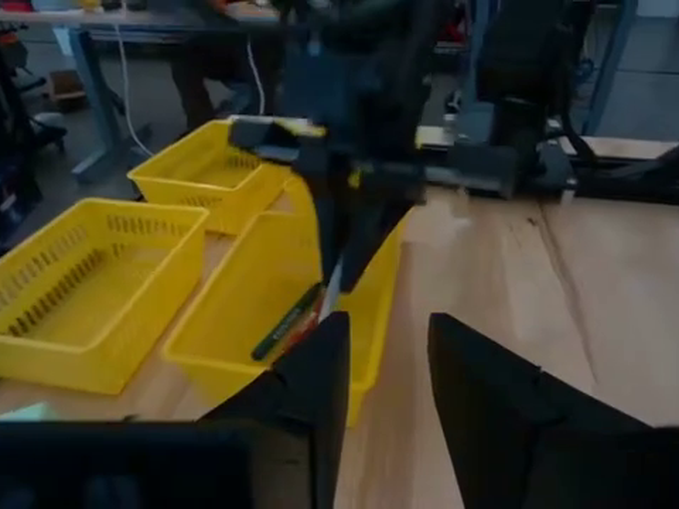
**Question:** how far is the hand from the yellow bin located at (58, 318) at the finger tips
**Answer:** 31.7 cm

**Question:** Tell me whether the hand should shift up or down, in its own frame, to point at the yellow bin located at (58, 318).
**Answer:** down

